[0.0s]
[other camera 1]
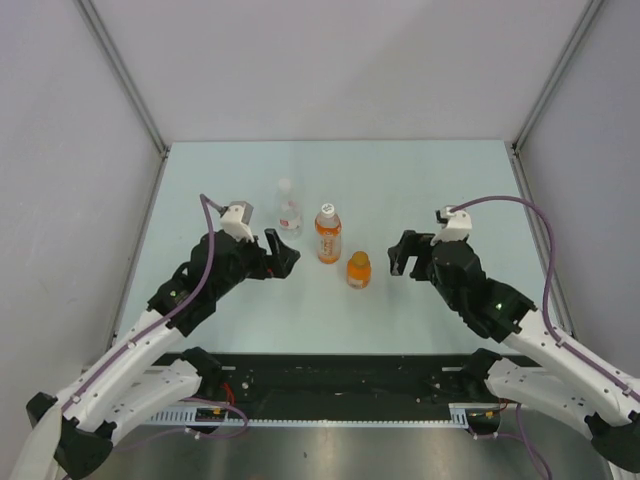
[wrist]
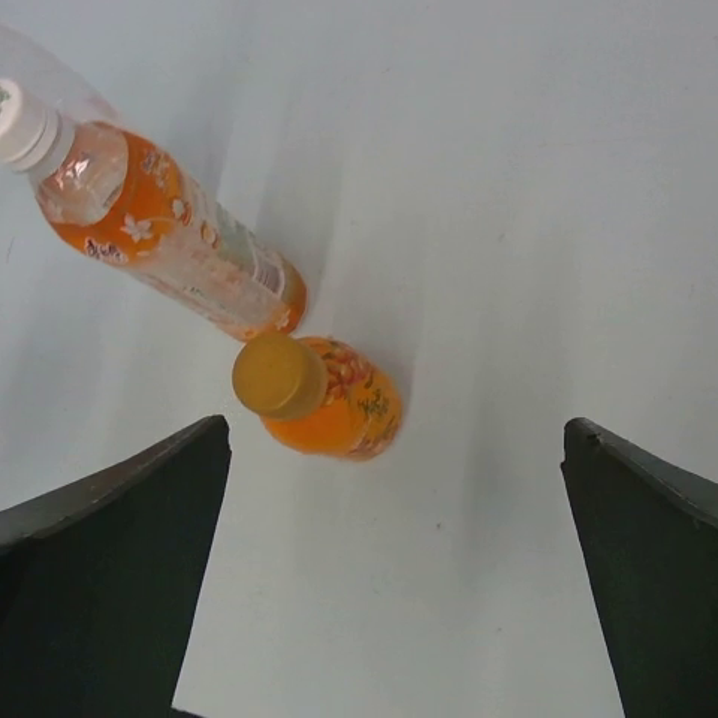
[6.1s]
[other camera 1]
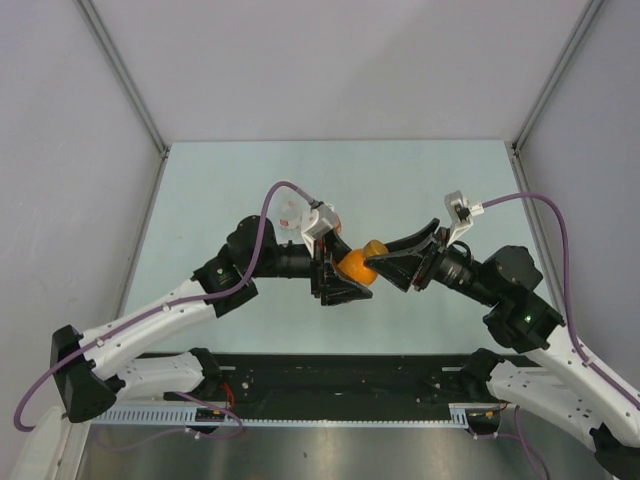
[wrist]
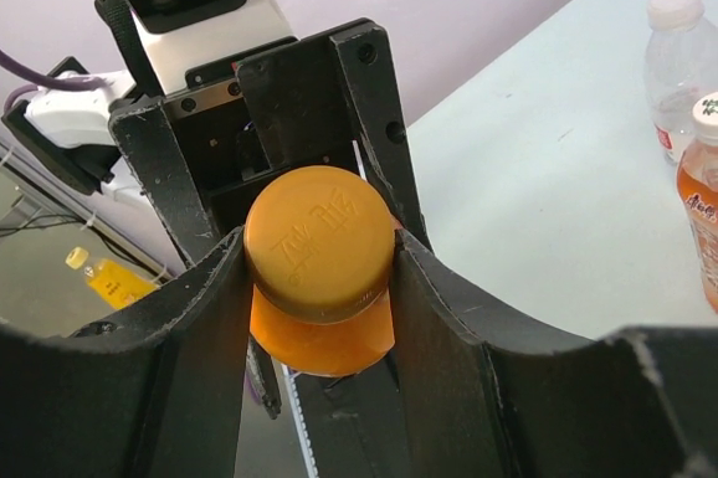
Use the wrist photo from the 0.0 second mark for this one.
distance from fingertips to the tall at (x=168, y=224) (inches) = 7.0
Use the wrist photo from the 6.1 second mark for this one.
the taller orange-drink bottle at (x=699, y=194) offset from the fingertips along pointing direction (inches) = 4.0
